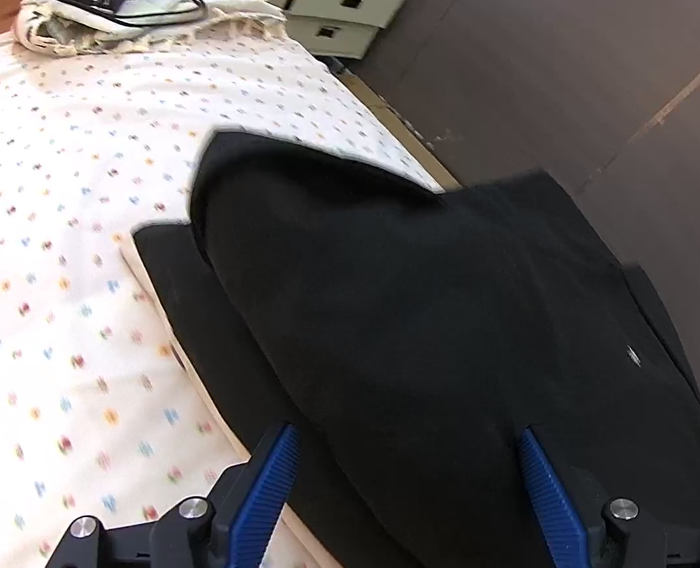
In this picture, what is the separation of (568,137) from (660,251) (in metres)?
0.402

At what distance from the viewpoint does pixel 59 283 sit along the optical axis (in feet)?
0.626

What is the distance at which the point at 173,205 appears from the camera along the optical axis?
255 millimetres

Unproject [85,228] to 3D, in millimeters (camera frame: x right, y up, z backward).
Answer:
(-171, 39, -217)

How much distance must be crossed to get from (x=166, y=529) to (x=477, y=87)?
50.19 inches

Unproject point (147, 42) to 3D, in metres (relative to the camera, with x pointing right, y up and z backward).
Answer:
(-0.225, 0.262, -0.337)

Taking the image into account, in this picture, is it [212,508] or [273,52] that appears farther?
[273,52]

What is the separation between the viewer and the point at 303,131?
14.04 inches

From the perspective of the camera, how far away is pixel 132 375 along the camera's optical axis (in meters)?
0.181

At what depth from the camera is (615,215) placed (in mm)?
911

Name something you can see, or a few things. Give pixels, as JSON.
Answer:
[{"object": "flower-dotted sheet", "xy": [14, 275]}, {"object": "large black garment", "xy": [440, 308]}]

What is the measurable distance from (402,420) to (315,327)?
0.113ft

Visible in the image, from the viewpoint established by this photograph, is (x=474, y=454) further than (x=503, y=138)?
No

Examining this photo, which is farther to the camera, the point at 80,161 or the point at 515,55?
the point at 515,55

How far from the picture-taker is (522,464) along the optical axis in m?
0.097

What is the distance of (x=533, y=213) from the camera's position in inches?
8.81

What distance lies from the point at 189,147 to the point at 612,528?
337mm

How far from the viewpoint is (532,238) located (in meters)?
0.202
